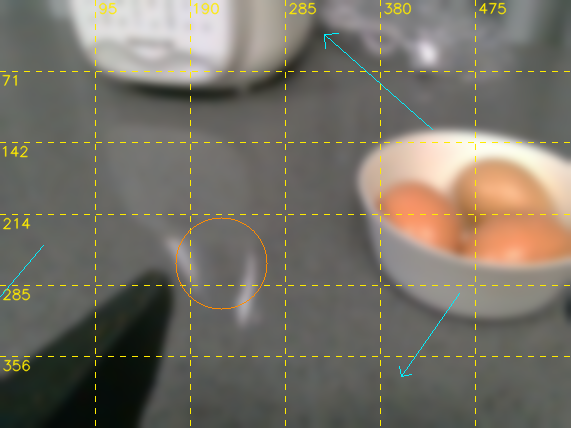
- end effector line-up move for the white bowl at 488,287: Right 6 cm; down 7 cm.
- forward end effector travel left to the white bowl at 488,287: 8 cm.
